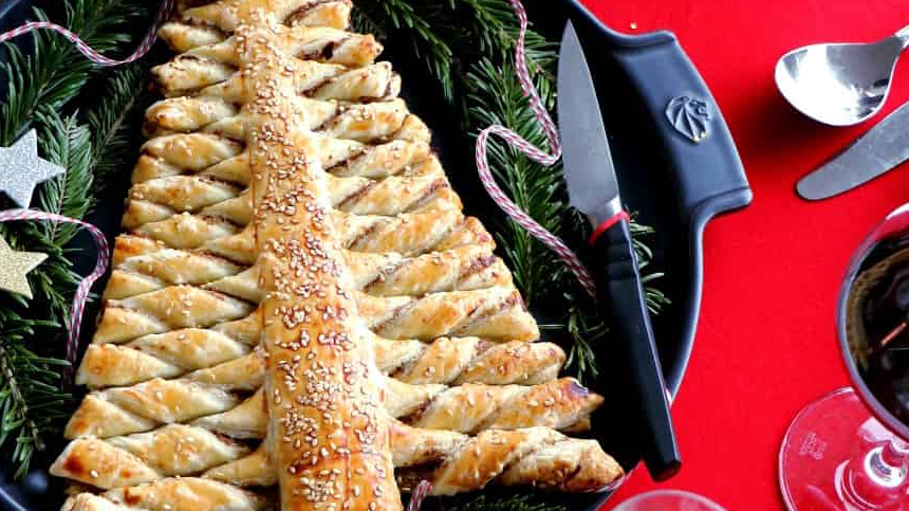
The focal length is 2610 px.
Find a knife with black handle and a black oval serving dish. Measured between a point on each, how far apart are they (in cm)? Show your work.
Knife with black handle: pixel (611, 253), depth ≈ 112.0 cm
Black oval serving dish: pixel (645, 156), depth ≈ 116.6 cm
Gap in the image plane ≈ 4.7 cm
Depth gap = 116.6 - 112.0 = 4.6 cm
Straight-line distance = √(gap in the image plane² + depth gap²) = √(4.7² + 4.6²) = 6.6 cm
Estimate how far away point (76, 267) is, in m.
1.13
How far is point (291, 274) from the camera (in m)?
1.10
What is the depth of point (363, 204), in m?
1.13
